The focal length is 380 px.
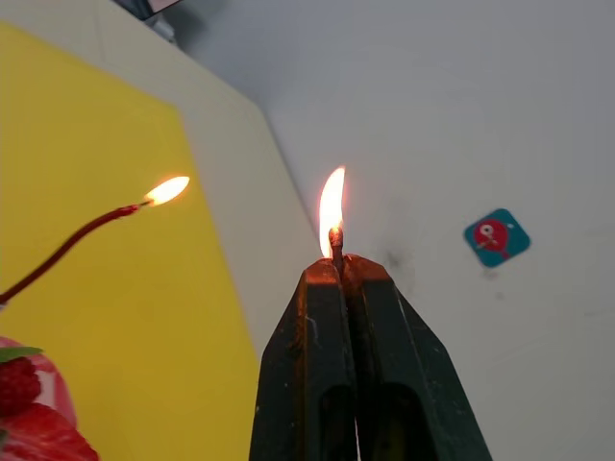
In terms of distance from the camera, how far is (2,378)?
12.3 centimetres

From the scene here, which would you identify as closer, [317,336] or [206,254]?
[317,336]

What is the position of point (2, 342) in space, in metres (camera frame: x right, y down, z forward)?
(-0.124, 0.046, 0.150)

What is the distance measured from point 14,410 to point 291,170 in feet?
2.250

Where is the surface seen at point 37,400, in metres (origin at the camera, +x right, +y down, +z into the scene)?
(-0.098, 0.062, 0.134)

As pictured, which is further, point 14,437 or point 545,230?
point 545,230

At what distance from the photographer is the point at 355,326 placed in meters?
0.073

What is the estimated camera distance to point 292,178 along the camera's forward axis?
0.779 meters

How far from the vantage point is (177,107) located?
528mm

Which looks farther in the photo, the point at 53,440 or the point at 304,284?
the point at 53,440

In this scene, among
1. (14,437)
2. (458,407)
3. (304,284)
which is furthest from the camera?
(14,437)

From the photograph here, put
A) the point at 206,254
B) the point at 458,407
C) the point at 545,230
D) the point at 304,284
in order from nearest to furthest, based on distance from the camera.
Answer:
the point at 458,407 < the point at 304,284 < the point at 206,254 < the point at 545,230

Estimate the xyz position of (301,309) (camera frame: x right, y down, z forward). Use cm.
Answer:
(-0.1, 1.6, 7.4)

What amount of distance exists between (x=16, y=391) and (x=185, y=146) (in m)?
0.400

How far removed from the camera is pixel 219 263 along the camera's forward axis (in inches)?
16.18

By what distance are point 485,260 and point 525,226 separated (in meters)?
0.073

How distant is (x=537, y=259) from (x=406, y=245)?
189 mm

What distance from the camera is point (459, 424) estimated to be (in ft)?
0.184

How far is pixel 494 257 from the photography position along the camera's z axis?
554 mm

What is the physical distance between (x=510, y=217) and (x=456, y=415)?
567 millimetres

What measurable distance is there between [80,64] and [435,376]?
47.0cm

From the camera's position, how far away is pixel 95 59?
0.428 meters

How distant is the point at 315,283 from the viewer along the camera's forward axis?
0.078 m
